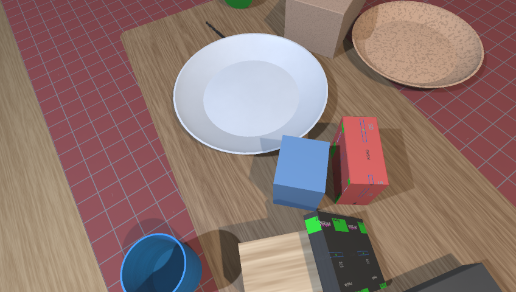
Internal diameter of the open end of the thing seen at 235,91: 19 centimetres
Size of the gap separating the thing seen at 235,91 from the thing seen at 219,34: 3 centimetres
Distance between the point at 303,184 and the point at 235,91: 18 centimetres
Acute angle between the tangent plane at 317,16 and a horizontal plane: 90 degrees
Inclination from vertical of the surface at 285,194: 0 degrees
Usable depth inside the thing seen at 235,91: 2 centimetres
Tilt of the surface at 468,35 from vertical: 45 degrees
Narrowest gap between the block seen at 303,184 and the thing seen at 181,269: 9 centimetres
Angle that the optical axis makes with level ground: 61 degrees
